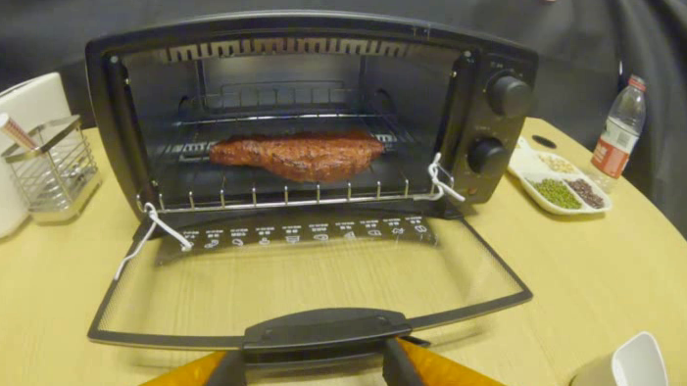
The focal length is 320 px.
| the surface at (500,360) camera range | 17.8 cm |
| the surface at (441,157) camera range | 27.5 cm |
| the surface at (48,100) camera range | 28.0 cm |
